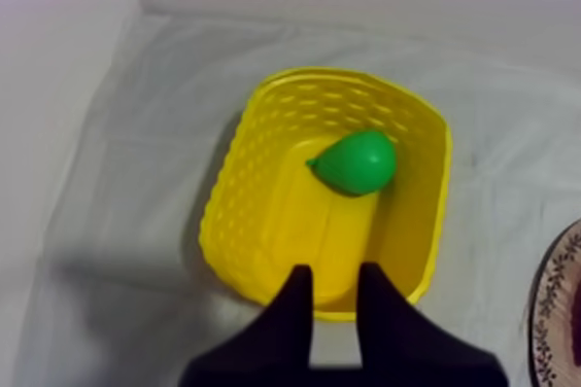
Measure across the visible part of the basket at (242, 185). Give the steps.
Actual size ≈ 19.2 cm
Opposite edges: (222, 166), (441, 221)
Apparent size = √((441 − 222)² + (221 − 166)²) = 226 px
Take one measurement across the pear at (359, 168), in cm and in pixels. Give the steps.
Actual size ≈ 6.6 cm
Opposite edges: (341, 140), (375, 191)
Apparent size = √((375 − 341)² + (191 − 140)²) = 61 px
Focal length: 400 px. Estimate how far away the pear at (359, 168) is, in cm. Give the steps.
Depth = focal length × actual size ÷ apparent size = 400 × 6.6 ÷ 61 = 43.3 cm
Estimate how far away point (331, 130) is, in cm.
46.0
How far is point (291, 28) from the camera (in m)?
0.55
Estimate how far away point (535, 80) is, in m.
0.54
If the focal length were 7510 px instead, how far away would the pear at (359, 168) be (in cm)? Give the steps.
Depth = focal length × actual size ÷ apparent size = 7510 × 6.6 ÷ 61 = 812.6 cm
